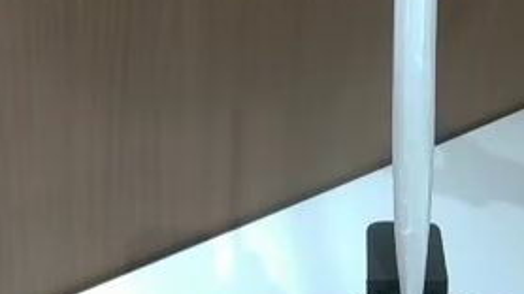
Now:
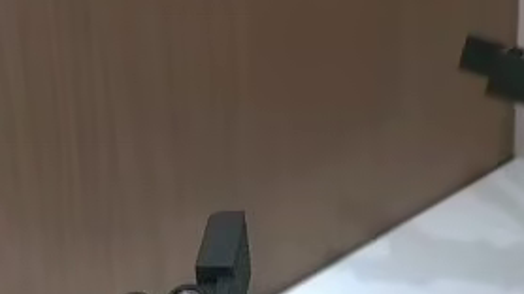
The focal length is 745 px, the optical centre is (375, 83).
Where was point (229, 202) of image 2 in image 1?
[291, 86]
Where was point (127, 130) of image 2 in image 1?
out of view
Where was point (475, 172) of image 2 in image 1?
out of view
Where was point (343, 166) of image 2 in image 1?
hidden
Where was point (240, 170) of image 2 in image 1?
[308, 54]
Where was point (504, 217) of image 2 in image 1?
out of view
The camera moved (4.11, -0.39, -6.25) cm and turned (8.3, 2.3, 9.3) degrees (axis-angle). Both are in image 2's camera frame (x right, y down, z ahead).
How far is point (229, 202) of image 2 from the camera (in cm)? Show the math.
Match in image 1: (291, 86)
Lens distortion: small
Corrected for the turn = (291, 86) rotated by (-8.3, -2.3, -9.3) degrees = (270, 211)
Disparity in x = 270 − 229 = 41 px
Pixels from centre = 270 − 375 = -105 px
Depth = (focal length × move right − pixels from centre × move ahead) ÷ disparity = (745 × 4.11 − (-105) × (-6.25)) ÷ 41 = (3061.95 − 656.25) ÷ 41 = 2405.7 ÷ 41 = 58.7 cm
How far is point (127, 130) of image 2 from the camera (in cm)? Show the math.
Match in image 1: out of view, so can't triangulate
Depth ≈ 49.3 cm
